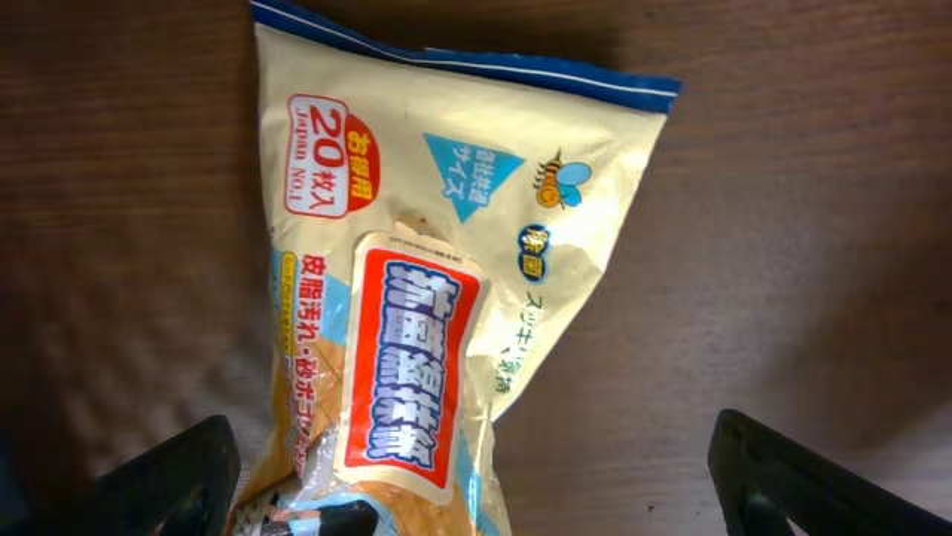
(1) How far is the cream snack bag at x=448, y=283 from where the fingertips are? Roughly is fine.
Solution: 7 centimetres
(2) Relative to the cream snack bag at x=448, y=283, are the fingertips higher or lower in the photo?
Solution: lower
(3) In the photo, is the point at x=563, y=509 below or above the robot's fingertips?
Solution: below
